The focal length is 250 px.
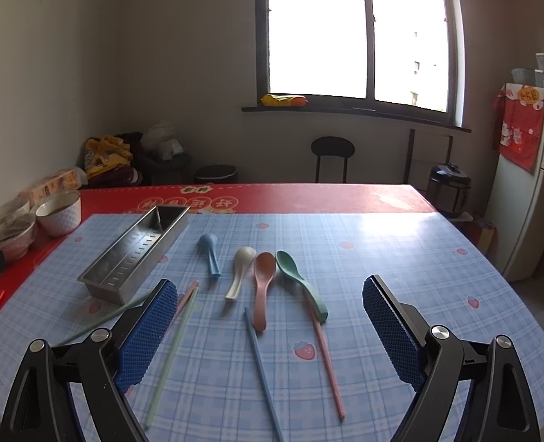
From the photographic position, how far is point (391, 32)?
118.2 cm

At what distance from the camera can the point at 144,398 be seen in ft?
0.663

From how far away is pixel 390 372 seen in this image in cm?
23.4

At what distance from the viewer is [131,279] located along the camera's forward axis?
339 mm

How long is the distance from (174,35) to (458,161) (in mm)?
2035

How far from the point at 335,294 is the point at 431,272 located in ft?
0.638

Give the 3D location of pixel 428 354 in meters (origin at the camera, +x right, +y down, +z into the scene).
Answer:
(0.051, 0.044, 0.063)

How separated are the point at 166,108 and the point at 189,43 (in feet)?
1.384

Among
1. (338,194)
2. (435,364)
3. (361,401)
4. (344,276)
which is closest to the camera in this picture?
(435,364)

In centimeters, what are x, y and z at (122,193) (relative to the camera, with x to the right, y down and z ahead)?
(-49.6, -8.9, 73.4)

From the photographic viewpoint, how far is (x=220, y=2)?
1021 millimetres

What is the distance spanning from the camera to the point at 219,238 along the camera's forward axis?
502 millimetres

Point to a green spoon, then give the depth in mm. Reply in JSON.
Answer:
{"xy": [300, 278], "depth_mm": 374}

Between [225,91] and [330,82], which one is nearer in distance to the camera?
[225,91]

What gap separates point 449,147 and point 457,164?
0.164 m

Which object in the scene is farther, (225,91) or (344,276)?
(225,91)

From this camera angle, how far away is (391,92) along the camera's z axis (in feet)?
4.545

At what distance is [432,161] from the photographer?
4.694 ft

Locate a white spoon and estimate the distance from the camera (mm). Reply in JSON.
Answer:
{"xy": [239, 271], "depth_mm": 399}

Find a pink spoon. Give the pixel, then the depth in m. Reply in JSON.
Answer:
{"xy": [261, 292], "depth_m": 0.341}

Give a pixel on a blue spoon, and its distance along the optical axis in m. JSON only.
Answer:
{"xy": [209, 252], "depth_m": 0.443}

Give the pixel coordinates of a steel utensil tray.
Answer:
[136,252]
